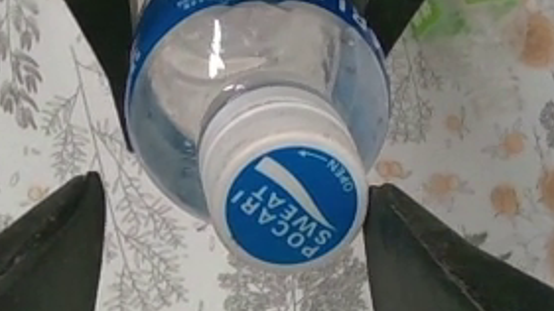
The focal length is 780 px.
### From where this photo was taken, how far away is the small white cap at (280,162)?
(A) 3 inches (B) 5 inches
B

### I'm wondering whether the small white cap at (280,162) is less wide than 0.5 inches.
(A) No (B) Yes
A

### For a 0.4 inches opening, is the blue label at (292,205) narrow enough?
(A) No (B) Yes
A

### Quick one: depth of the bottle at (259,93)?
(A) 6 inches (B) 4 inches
A

